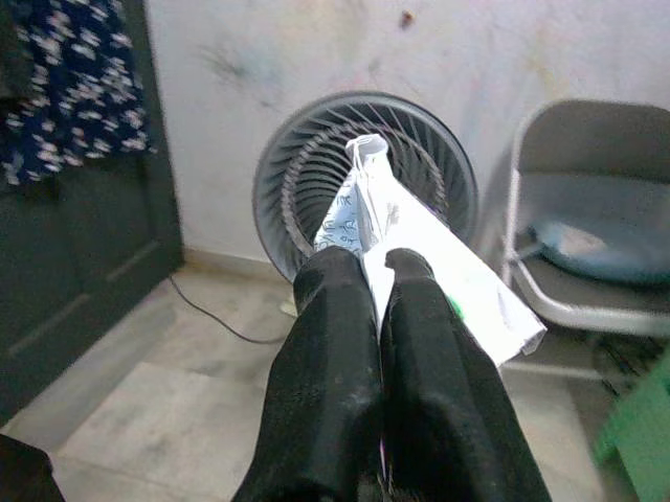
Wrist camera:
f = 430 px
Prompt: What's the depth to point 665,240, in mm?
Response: Around 898 mm.

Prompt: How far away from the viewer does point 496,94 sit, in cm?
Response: Around 105.3 cm.

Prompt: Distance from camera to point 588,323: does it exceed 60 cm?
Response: Yes.

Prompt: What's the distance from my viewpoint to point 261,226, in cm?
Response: Around 50.6 cm.

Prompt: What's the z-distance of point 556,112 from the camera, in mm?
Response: Around 957 mm.

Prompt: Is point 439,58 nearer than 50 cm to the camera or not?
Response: No.

